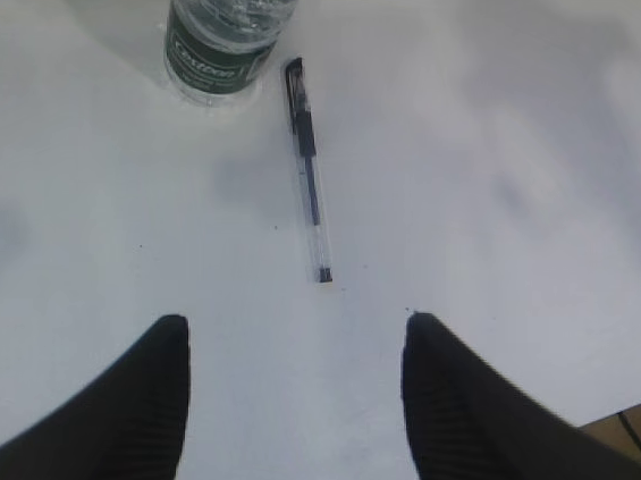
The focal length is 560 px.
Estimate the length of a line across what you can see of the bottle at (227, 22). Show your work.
Real size ≈ 6.2 cm
Opposite edges: (168, 19), (283, 25)
Apparent size = √((283 - 168)² + (25 - 19)²) = 115 px
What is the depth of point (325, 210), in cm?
36.7
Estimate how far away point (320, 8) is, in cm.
39.5
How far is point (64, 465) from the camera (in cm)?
6.7
